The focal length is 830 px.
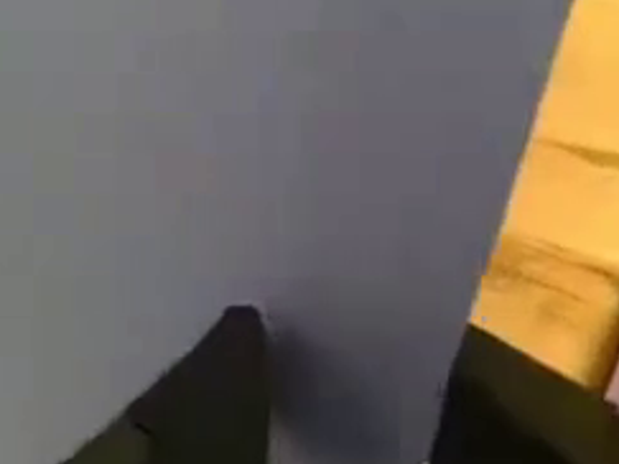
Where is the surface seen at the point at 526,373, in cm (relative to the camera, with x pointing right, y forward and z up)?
(2.2, 8.5, -1.4)

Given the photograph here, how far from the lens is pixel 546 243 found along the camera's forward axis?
0.504 feet

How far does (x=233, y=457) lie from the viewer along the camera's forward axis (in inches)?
2.66

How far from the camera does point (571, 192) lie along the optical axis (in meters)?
0.152

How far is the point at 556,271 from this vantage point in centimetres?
15.4

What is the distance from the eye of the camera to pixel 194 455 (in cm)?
6.6

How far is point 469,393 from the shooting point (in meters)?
0.084

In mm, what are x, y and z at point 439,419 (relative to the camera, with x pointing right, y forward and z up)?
(14, 93, -21)

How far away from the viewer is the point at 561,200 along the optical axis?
0.500ft

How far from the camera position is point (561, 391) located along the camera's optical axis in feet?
0.264

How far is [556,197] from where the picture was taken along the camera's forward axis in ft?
0.500
